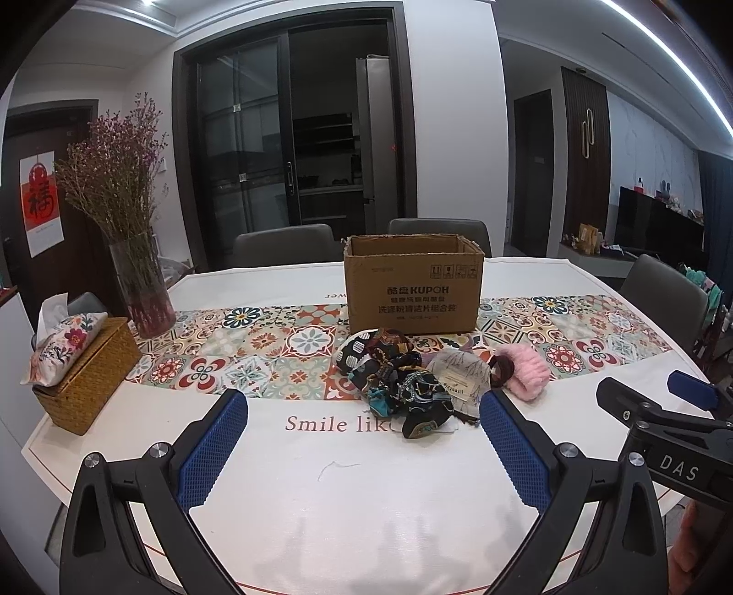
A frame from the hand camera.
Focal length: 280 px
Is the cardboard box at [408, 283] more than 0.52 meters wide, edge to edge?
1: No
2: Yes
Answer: 1: No
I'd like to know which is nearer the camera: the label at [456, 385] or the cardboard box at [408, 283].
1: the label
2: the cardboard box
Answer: 1: the label
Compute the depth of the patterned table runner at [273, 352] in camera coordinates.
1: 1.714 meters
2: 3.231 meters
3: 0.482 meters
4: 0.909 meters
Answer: 3: 0.482 meters
